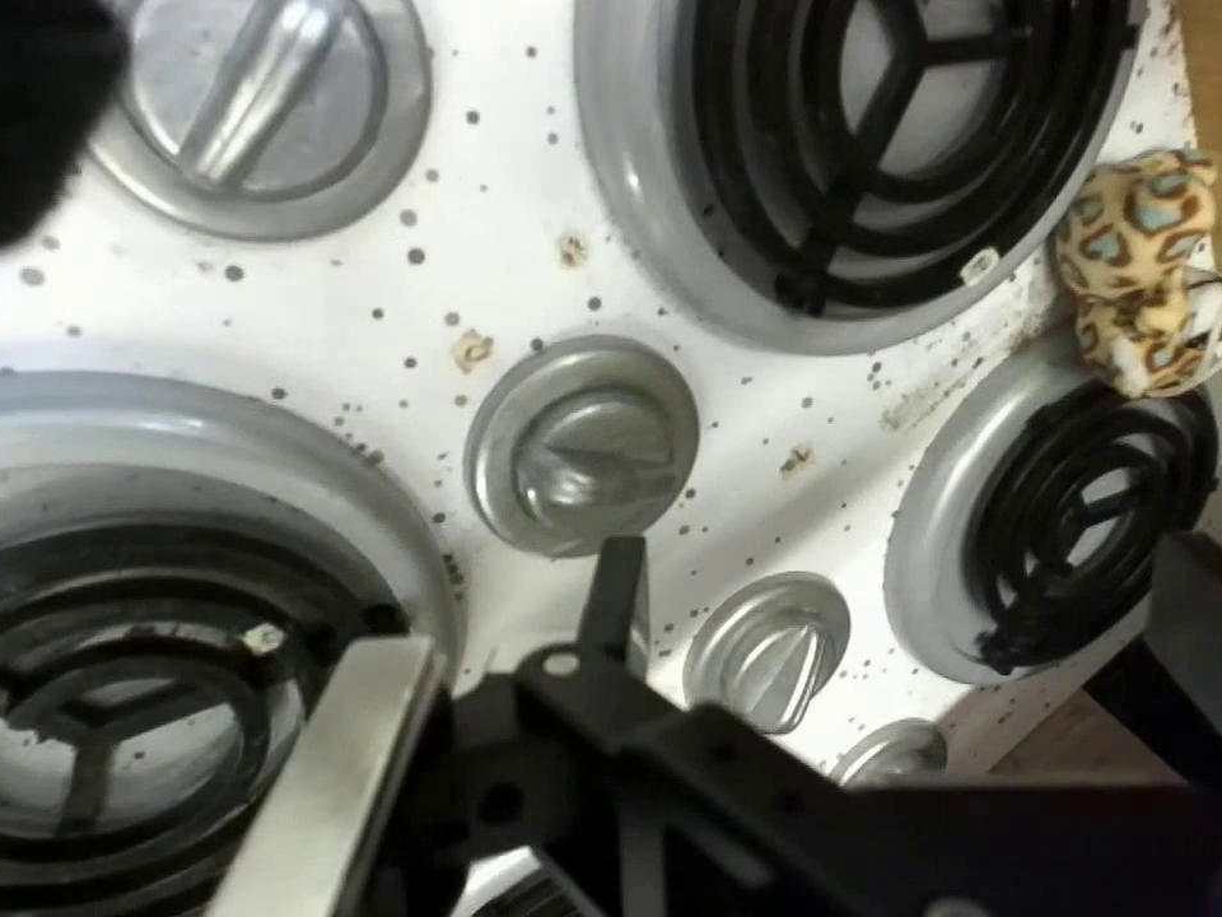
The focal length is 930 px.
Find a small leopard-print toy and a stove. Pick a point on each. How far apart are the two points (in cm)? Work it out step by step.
Small leopard-print toy: pixel (1141, 268), depth ~ 21.5 cm
Stove: pixel (745, 420), depth ~ 22.1 cm
Difference across the image ~ 9.8 cm
Depth difference = 22.1 - 21.5 = 0.6 cm
Distance = sqrt(difference across the image**2 + depth difference**2) = sqrt(9.8**2 + 0.6**2) = 9.8 cm
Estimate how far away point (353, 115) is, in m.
0.147
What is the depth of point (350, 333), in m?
0.166
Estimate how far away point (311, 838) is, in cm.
8.2
